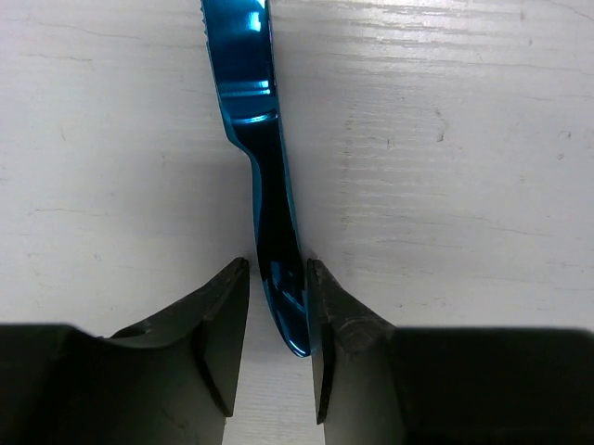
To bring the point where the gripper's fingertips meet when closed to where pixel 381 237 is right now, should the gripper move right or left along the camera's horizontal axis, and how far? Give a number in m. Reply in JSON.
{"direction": "right", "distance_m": 0.041}

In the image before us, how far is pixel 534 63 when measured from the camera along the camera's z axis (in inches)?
4.38

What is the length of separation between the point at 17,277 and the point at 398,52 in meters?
0.175

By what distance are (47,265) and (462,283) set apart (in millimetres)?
174

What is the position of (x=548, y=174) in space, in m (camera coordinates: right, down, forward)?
(0.091, -0.018, 0.127)

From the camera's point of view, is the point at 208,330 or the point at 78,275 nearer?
the point at 208,330

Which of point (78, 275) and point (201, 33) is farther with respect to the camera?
point (78, 275)

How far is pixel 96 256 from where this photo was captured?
0.149m

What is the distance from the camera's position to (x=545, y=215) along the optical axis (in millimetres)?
135

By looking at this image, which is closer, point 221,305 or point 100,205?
point 221,305

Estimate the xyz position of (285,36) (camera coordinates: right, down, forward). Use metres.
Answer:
(-0.001, -0.058, 0.110)

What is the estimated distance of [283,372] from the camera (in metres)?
0.177

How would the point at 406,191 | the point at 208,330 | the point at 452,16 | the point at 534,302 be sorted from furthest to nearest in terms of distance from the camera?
the point at 534,302
the point at 406,191
the point at 452,16
the point at 208,330

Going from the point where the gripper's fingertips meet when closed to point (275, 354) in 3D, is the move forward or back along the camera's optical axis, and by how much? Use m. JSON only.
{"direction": "forward", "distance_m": 0.022}

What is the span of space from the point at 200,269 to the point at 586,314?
16.6 centimetres

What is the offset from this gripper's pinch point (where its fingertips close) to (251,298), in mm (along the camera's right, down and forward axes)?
(-11, 15, 7)

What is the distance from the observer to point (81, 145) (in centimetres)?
12.8

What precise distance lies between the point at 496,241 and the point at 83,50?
0.160 metres

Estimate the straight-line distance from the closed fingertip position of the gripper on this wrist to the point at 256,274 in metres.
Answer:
0.009

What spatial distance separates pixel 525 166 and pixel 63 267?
184 millimetres

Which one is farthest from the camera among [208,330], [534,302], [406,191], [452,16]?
[534,302]

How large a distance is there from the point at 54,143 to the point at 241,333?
94mm

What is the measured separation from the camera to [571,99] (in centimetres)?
11.6

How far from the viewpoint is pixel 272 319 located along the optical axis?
0.161 meters

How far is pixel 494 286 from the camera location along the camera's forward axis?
0.493 ft

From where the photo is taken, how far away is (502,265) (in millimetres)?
145

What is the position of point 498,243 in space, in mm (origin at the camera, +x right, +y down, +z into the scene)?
(81, 7, 141)
